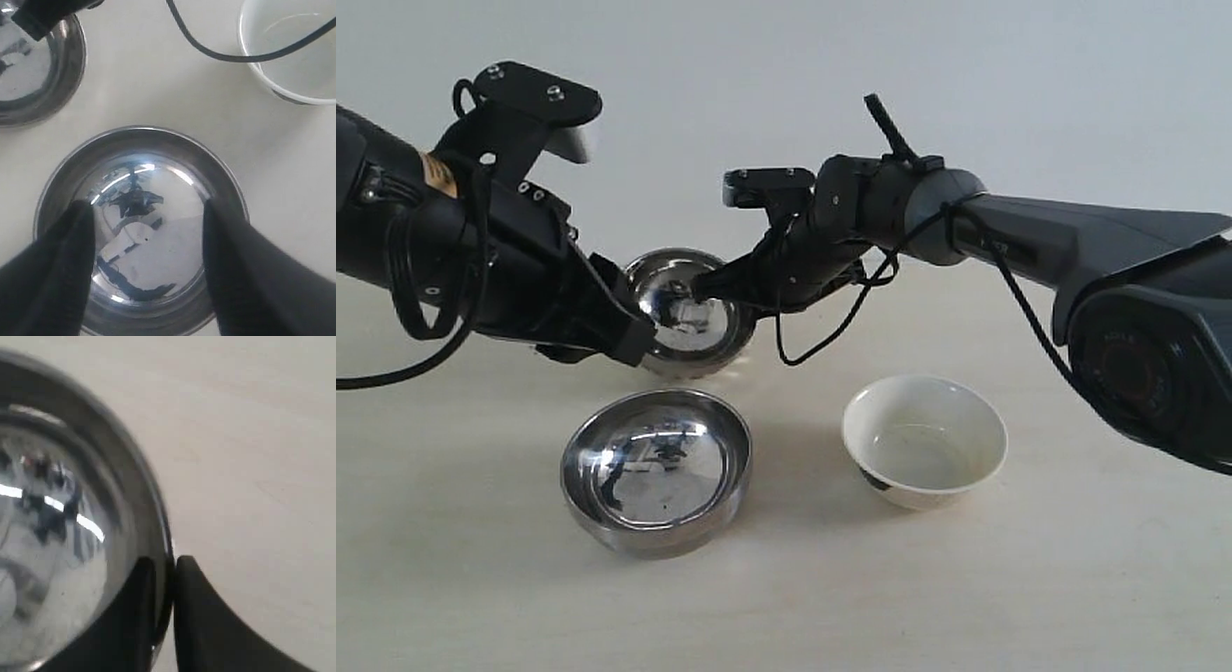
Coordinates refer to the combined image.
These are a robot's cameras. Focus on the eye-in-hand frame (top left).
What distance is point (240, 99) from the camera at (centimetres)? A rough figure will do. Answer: 37 centimetres
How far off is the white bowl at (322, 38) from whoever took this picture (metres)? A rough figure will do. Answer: 0.37 metres
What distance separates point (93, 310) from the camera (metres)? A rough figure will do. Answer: 0.24 metres
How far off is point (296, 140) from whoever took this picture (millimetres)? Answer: 353 millimetres
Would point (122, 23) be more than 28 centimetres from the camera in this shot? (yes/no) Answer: yes
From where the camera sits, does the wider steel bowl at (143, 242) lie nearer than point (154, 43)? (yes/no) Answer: yes
